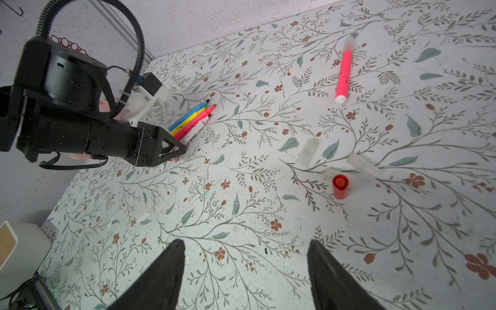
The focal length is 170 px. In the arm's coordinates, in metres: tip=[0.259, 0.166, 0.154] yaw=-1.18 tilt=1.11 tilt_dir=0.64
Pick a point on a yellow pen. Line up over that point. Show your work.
Yellow pen: pixel (193, 115)
Going straight down, the gripper lands at: (299, 261)
Gap right in the image ≈ -0.185 m
Gap up in the image ≈ 0.274 m
Image right, in the arm's axes = (cos(yaw), sin(yaw)) = (cos(-1.18), sin(-1.18)) = (0.381, -0.925)
Image up, in the arm's axes = (-sin(yaw), cos(yaw)) = (0.925, 0.381)
Move = gap right · image right + gap up · image up = -0.185 · (0.381, -0.925) + 0.274 · (0.925, 0.381) = (0.183, 0.276) m
Goal = tip + move = (0.259, 0.166) + (0.183, 0.276) = (0.442, 0.442) m
Length of the move = √(0.183² + 0.276²) = 0.331 m
Lined up to begin with (within 0.02 m)? 0.331 ≥ 0.02, so no
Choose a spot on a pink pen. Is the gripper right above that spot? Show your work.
Pink pen: pixel (343, 82)
Going straight down, the gripper lands at: (299, 261)
Gap right in the image ≈ 0.111 m
Gap up in the image ≈ 0.220 m
Image right, in the arm's axes = (cos(yaw), sin(yaw)) = (cos(-1.18), sin(-1.18)) = (0.381, -0.925)
Image up, in the arm's axes = (-sin(yaw), cos(yaw)) = (0.925, 0.381)
Move = gap right · image right + gap up · image up = 0.111 · (0.381, -0.925) + 0.220 · (0.925, 0.381) = (0.246, -0.019) m
Goal = tip + move = (0.259, 0.166) + (0.246, -0.019) = (0.505, 0.147) m
Length of the move = √(0.246² + (-0.019)²) = 0.247 m
Lined up (within 0.02 m)? 0.247 ≥ 0.02, so no
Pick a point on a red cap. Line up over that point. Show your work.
Red cap: pixel (340, 181)
Going straight down, the gripper lands at: (299, 261)
Gap right in the image ≈ 0.063 m
Gap up in the image ≈ 0.067 m
Image right, in the arm's axes = (cos(yaw), sin(yaw)) = (cos(-1.18), sin(-1.18)) = (0.381, -0.925)
Image up, in the arm's axes = (-sin(yaw), cos(yaw)) = (0.925, 0.381)
Move = gap right · image right + gap up · image up = 0.063 · (0.381, -0.925) + 0.067 · (0.925, 0.381) = (0.086, -0.033) m
Goal = tip + move = (0.259, 0.166) + (0.086, -0.033) = (0.345, 0.133) m
Length of the move = √(0.086² + (-0.033)²) = 0.092 m
Lined up to begin with (within 0.02 m)? 0.092 ≥ 0.02, so no
